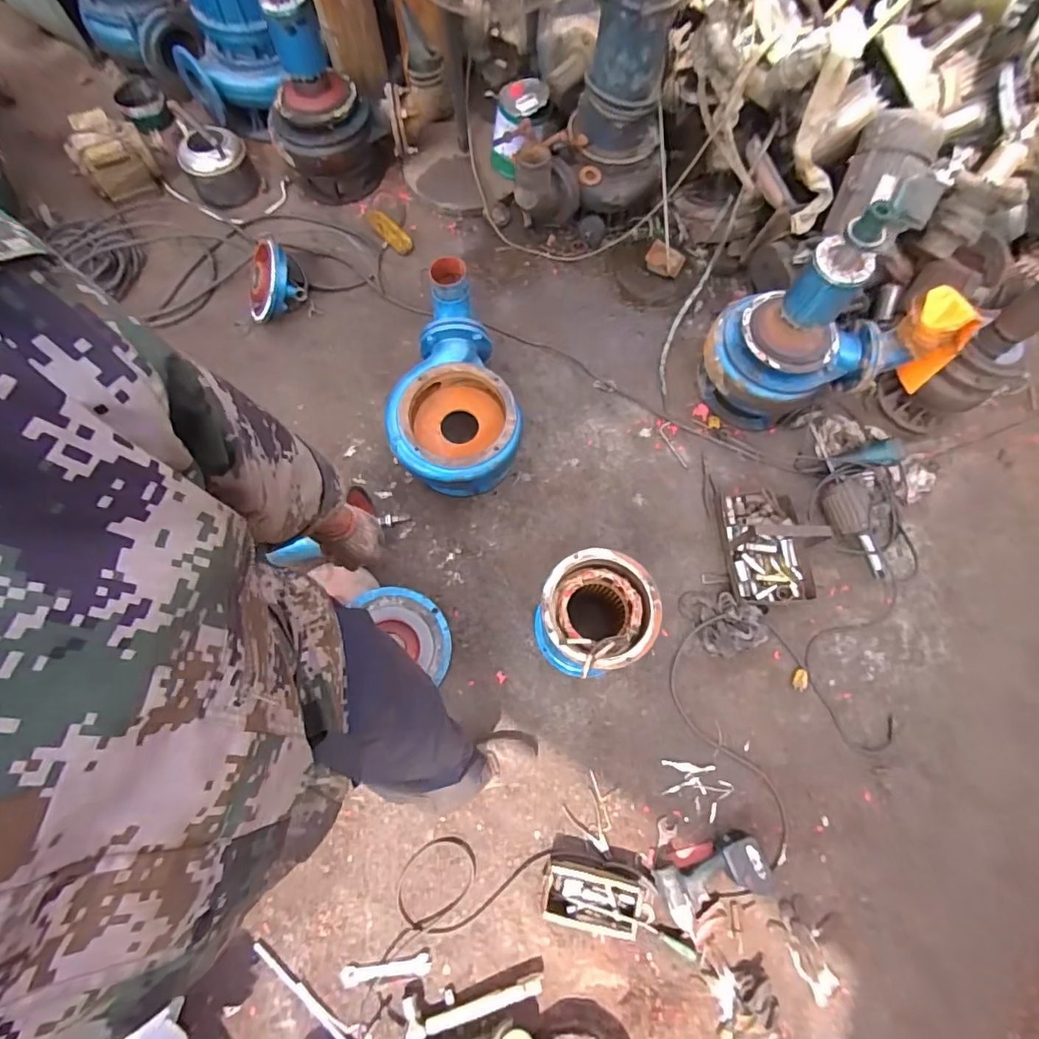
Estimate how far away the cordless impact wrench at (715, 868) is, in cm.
124.1
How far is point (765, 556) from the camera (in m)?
1.371
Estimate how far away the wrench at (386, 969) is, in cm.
117.4
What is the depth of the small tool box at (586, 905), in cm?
121.5
